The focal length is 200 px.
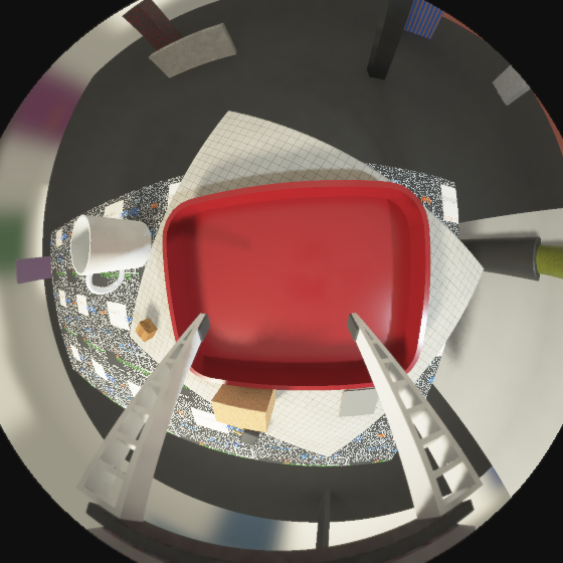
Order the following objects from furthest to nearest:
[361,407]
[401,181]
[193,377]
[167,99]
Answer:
[167,99], [193,377], [361,407], [401,181]

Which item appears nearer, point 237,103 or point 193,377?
point 193,377

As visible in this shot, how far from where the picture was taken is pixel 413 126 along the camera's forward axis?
0.731 m

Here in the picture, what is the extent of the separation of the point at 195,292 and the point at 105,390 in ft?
1.815

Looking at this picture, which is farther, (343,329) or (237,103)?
(237,103)

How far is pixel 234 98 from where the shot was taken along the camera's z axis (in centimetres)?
86.0

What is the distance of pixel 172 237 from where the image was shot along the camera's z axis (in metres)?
0.218

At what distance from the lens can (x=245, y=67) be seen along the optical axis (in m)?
0.802

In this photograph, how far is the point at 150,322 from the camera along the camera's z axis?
0.887ft

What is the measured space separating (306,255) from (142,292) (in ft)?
0.885

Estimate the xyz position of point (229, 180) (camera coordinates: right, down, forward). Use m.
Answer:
(-0.067, -0.131, 0.225)

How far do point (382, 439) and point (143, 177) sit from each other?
176.4 cm

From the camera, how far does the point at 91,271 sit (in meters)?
0.166

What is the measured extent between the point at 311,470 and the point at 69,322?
6.673ft

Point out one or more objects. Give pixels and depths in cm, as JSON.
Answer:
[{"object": "tray", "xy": [299, 280], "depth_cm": 22.7}, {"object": "box", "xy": [244, 406], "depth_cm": 19.6}, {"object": "cube", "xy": [146, 330], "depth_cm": 25.2}, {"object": "mug", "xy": [108, 247], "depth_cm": 17.5}, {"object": "plug", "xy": [248, 435], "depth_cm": 25.1}, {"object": "tile", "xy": [358, 402], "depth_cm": 23.9}]

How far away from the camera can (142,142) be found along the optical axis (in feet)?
3.259

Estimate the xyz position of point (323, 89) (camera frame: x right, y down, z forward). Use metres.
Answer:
(0.258, -1.182, 0.779)

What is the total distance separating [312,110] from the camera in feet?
2.685
